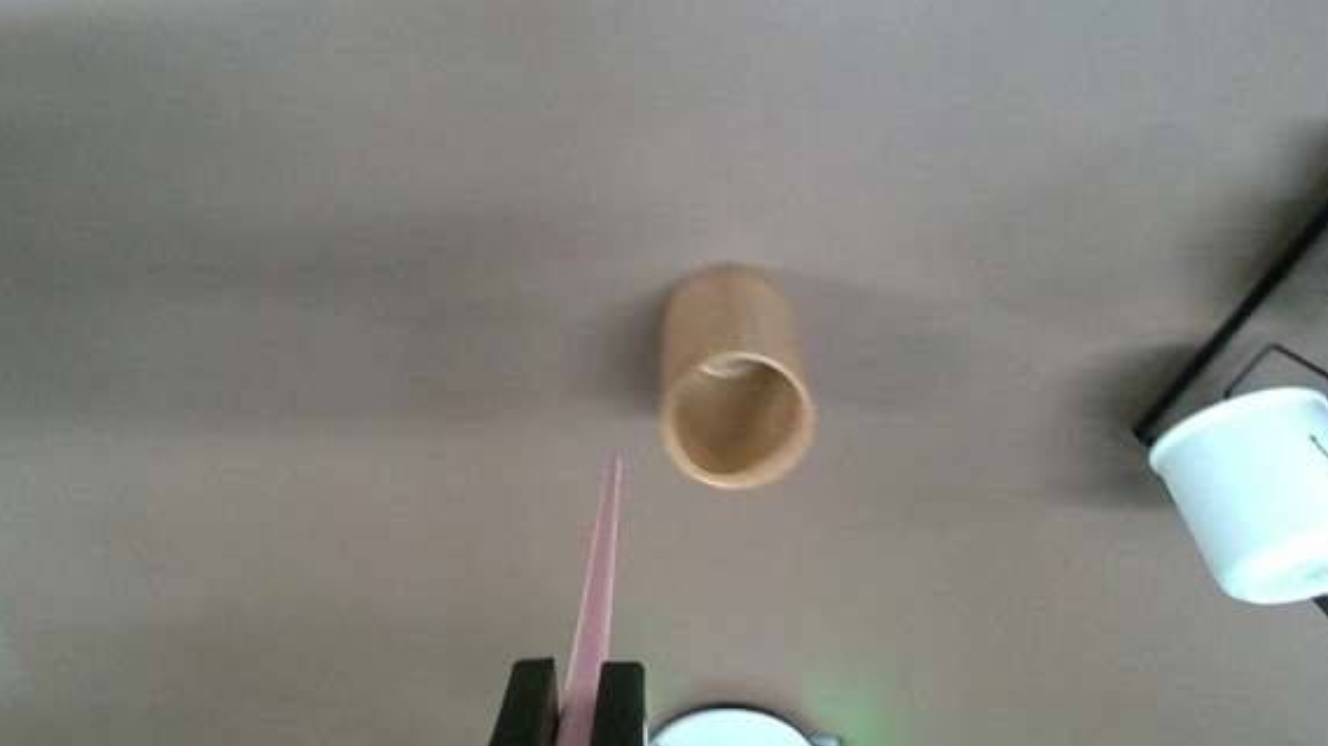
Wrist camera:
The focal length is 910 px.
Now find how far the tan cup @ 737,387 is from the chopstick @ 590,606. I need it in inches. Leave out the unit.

14.7

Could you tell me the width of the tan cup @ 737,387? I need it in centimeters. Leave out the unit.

7.7

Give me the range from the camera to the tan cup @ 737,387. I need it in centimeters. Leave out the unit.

55.5

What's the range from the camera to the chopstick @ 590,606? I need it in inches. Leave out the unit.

7.5

